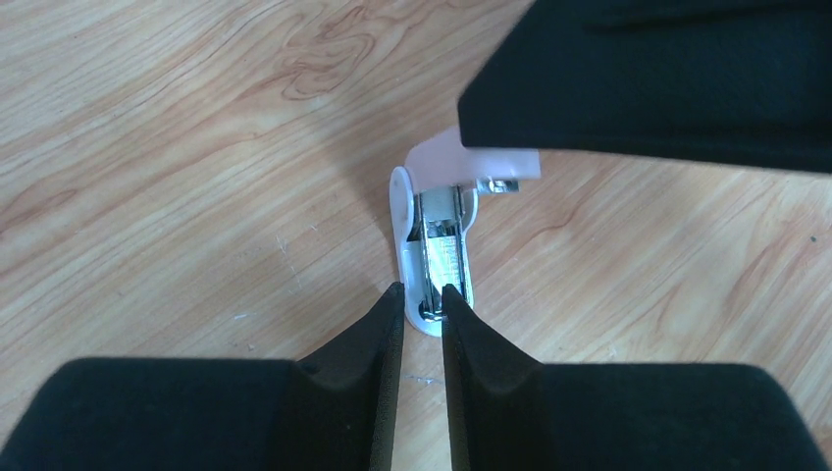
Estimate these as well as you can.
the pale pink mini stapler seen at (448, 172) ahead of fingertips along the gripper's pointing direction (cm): 2
